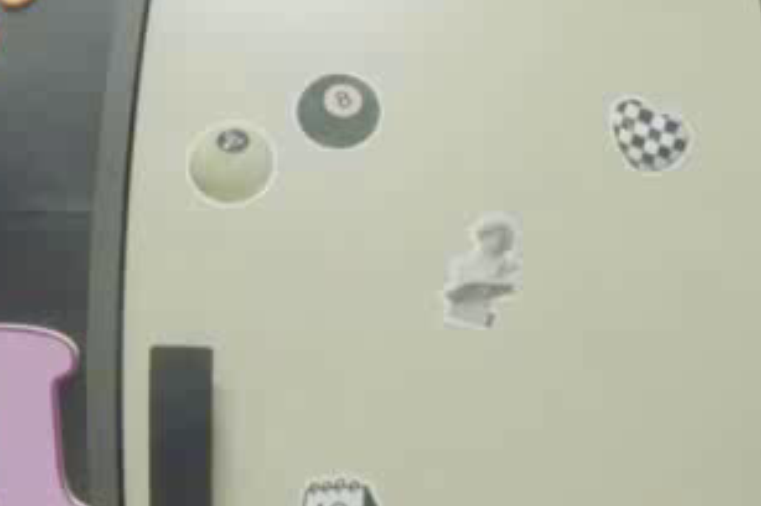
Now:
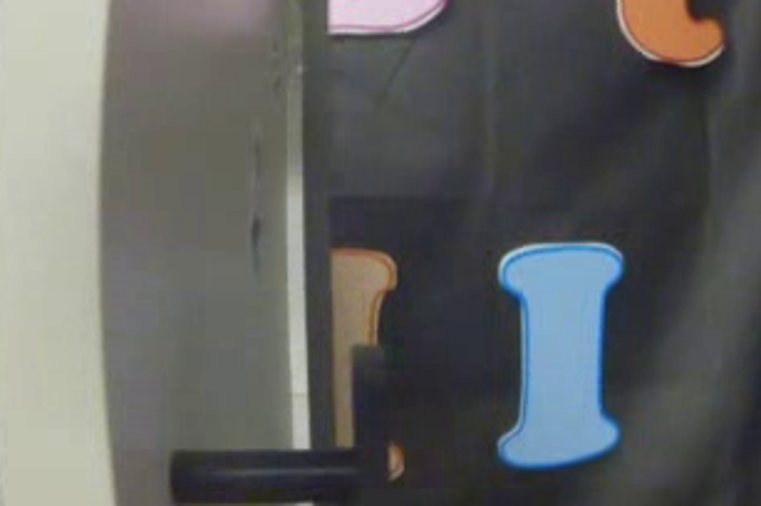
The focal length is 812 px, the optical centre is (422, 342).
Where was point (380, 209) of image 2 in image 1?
hidden
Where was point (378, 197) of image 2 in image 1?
hidden
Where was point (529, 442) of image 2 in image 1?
hidden
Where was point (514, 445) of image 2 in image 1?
hidden
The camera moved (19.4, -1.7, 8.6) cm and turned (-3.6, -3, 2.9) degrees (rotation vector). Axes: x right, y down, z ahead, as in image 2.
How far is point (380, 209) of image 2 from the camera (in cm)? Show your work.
In image 1: hidden, so can't triangulate
Estimated depth ~ 86.6 cm
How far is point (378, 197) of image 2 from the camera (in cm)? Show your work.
In image 1: hidden, so can't triangulate
Estimated depth ~ 86.3 cm
